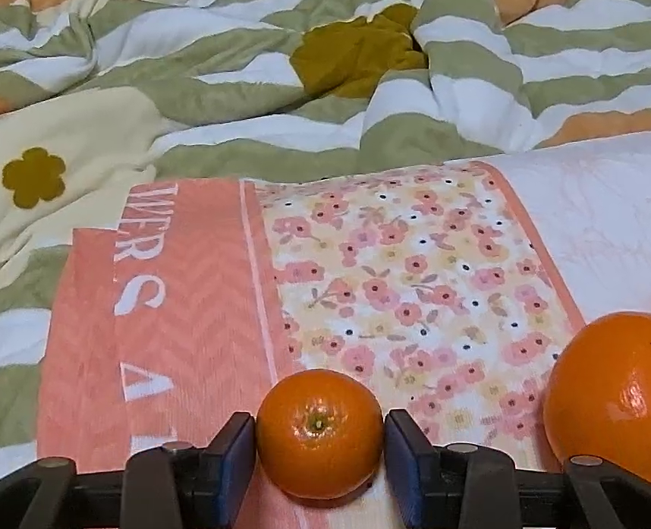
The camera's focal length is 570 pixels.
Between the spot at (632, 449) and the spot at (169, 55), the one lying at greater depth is the spot at (169, 55).
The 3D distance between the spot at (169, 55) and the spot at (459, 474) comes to 26 in.
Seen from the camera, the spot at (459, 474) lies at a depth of 4 in.
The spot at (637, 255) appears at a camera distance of 9 in.
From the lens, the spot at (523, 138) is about 22 in away.
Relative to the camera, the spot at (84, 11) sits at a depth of 27 in.
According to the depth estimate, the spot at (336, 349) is 8 in from the camera.
